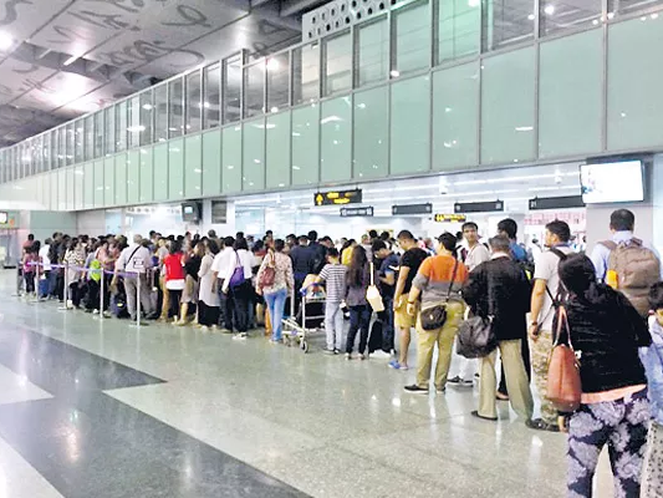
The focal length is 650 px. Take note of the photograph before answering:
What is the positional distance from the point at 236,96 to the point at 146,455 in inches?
604

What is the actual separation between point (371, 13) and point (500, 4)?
3537 millimetres

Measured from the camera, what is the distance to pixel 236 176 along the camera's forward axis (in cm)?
1826

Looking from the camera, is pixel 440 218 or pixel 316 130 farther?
pixel 440 218

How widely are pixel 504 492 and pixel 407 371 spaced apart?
3.97m

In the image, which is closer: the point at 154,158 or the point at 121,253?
the point at 121,253

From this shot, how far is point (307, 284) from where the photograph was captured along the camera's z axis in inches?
384

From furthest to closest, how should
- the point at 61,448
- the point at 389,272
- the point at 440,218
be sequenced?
the point at 440,218 → the point at 389,272 → the point at 61,448

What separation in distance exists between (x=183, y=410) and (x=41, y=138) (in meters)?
30.6

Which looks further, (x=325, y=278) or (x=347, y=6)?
(x=347, y=6)

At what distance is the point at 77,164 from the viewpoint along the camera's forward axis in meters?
28.5

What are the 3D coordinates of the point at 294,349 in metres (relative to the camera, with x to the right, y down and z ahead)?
(-0.55, 1.49, 9.66)

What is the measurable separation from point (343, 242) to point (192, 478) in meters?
9.29

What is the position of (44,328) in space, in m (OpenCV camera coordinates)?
(-5.09, 1.40, 11.65)

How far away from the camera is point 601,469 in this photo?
179 inches

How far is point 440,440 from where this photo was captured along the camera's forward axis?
5.16m

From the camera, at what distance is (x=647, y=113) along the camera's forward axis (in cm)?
920

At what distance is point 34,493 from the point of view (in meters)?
4.03

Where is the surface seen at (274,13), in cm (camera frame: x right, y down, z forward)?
(-143, -589, 1625)

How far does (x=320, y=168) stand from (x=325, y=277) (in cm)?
660

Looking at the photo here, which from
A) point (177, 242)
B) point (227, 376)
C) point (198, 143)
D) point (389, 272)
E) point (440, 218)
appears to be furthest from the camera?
point (440, 218)

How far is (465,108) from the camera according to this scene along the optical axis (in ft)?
39.0

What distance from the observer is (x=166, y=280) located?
40.5 ft
